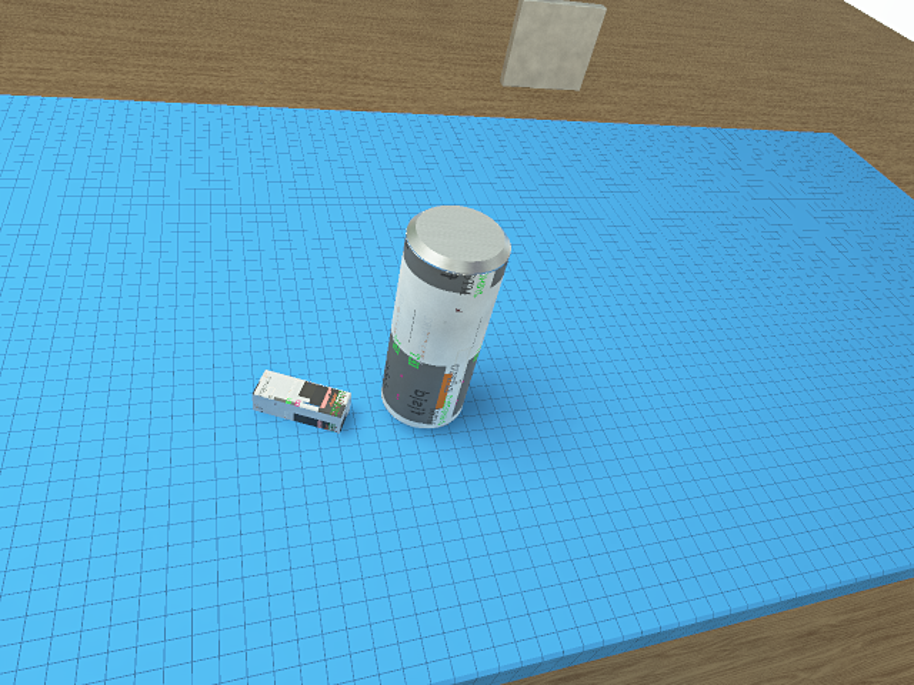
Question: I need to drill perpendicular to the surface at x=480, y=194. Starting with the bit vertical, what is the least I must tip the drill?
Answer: approx. 0 deg

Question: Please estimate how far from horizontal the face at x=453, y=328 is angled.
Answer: approx. 90 deg

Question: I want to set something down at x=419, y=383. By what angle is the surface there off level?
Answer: approx. 90 deg

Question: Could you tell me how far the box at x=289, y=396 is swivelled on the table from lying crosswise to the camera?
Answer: approx. 11 deg

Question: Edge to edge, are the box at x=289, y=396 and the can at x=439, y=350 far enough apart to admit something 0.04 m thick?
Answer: no

